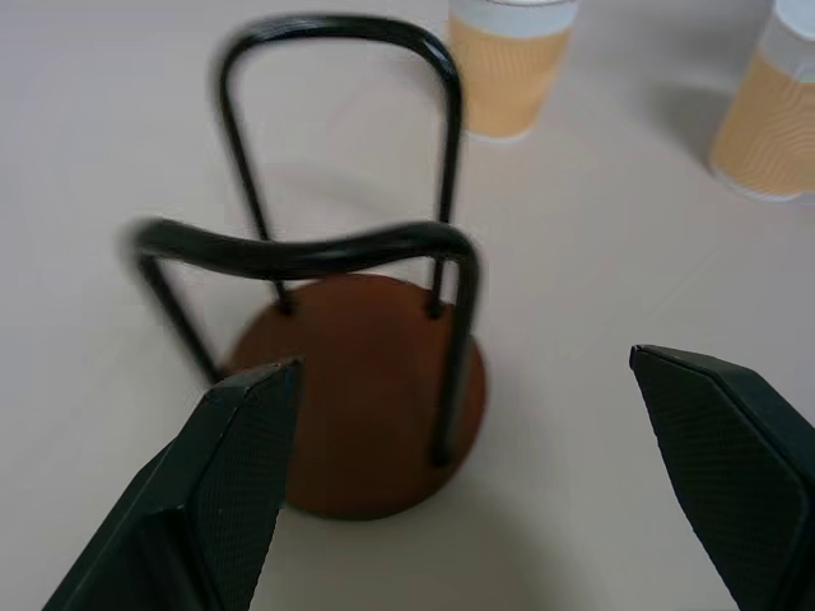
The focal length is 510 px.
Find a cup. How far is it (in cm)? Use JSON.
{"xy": [762, 155], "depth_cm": 25.7}
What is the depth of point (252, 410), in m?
0.08
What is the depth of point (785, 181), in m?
0.26
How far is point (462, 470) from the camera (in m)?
0.18
